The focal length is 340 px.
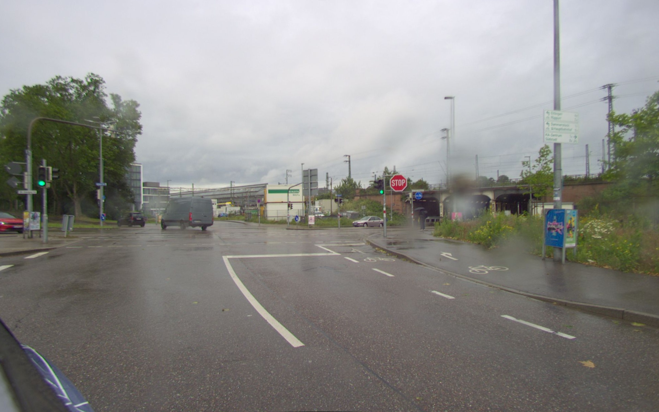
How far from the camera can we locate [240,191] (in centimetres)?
6011

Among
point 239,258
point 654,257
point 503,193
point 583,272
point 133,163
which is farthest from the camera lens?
point 133,163

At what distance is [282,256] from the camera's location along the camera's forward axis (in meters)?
10.7

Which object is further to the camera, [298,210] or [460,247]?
[298,210]

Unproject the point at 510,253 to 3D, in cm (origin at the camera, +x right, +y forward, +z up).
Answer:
(572, 1050, -146)

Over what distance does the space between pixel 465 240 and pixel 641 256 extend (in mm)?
7049

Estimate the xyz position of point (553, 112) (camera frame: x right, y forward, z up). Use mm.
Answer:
(5359, 8017, 2093)

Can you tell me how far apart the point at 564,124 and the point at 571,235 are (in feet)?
8.33

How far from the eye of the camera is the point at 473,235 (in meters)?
13.3

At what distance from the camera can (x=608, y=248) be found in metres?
7.67

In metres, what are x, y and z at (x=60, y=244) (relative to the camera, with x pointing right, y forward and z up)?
(-11.18, 14.49, -1.64)

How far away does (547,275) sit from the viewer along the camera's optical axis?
834 centimetres

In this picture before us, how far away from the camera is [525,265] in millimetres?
9940

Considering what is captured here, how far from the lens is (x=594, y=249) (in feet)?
27.7

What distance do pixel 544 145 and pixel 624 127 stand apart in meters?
8.37

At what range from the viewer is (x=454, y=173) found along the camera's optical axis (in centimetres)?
2243

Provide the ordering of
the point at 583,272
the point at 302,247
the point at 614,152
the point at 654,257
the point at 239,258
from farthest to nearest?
the point at 614,152 > the point at 302,247 > the point at 239,258 > the point at 583,272 > the point at 654,257

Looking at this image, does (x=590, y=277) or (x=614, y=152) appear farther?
(x=614, y=152)

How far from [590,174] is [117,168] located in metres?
66.2

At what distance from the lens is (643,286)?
6581 mm

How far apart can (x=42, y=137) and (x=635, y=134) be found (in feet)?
197

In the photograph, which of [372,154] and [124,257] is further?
[372,154]

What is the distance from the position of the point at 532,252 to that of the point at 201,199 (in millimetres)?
22572
